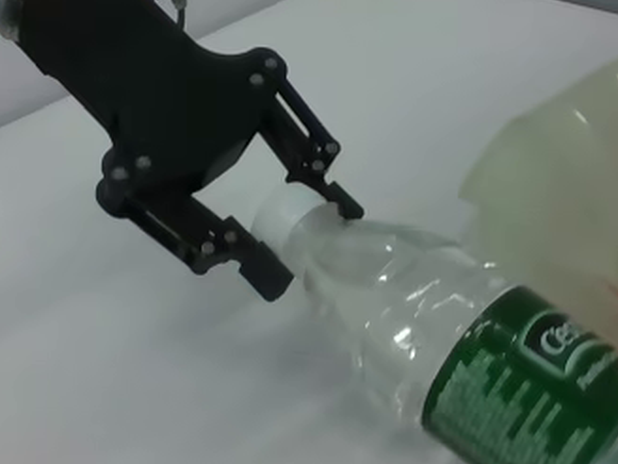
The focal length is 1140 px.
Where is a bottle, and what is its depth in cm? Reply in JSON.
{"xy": [581, 432], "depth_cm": 34.4}
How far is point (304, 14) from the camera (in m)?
0.944
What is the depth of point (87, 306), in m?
0.621
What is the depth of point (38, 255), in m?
0.691
